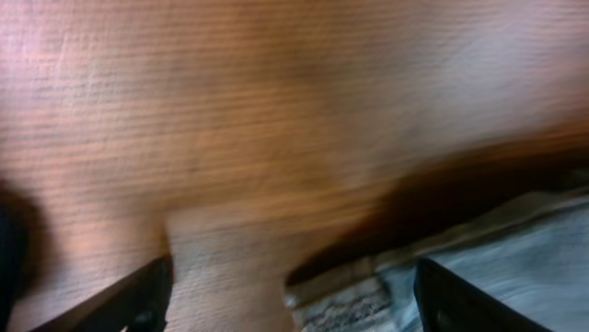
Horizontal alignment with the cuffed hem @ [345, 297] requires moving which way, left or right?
The answer is right.

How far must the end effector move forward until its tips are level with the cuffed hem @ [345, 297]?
Something like 0.008 m.

